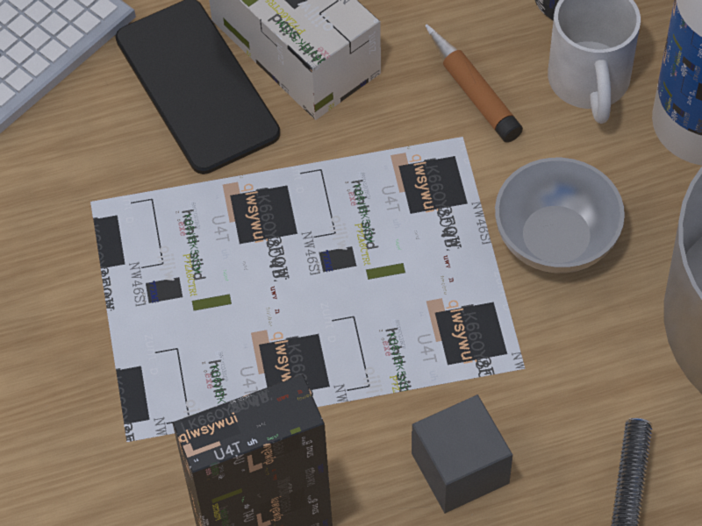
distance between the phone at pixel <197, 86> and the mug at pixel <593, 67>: 0.32 m
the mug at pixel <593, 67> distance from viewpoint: 1.51 m
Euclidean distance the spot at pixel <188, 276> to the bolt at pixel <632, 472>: 0.37 m
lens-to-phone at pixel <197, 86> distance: 1.57 m
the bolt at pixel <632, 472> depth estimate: 1.37 m
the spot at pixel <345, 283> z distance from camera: 1.49 m
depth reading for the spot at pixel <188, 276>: 1.49 m
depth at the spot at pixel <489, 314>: 1.47 m
